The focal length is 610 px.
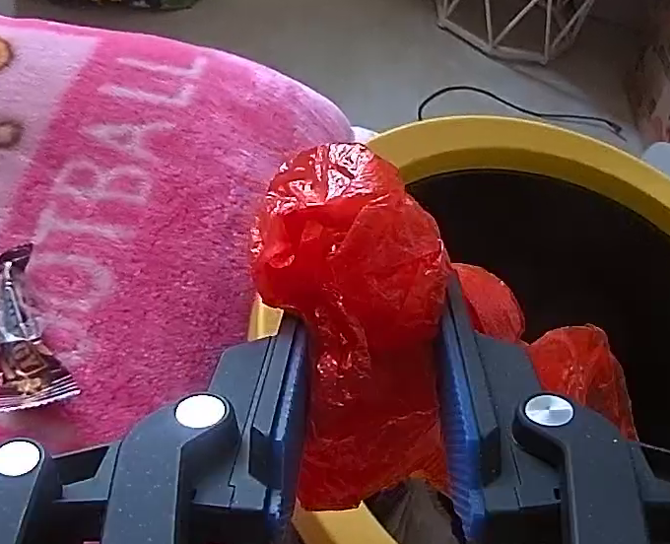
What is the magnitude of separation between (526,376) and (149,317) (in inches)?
7.54

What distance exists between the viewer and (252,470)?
77 millimetres

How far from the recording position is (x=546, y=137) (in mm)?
304

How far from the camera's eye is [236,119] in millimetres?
323

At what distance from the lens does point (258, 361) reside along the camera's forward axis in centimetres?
9.6

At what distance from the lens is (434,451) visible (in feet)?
0.392

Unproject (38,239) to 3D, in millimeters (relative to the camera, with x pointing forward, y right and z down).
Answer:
(260, -138, -10)

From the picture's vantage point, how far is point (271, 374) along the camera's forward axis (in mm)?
91

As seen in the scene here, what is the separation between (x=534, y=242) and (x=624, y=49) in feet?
3.917

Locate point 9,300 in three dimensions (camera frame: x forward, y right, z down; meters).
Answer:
(0.225, -0.133, 0.017)

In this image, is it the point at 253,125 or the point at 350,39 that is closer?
the point at 253,125

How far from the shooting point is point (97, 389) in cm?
22.8

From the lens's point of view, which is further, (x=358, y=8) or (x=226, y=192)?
(x=358, y=8)

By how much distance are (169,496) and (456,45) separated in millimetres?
1270

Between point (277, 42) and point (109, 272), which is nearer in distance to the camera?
point (109, 272)

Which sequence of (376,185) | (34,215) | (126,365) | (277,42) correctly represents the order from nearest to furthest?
(376,185)
(126,365)
(34,215)
(277,42)

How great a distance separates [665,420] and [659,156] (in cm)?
65.3

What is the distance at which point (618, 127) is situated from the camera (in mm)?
1117

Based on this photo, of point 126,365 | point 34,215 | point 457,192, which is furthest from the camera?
point 457,192

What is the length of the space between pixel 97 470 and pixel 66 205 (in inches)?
8.80

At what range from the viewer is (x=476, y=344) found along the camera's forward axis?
0.096 metres

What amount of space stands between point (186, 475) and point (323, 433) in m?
0.039

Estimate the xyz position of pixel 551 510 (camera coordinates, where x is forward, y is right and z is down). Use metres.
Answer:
(0.067, 0.026, 0.030)
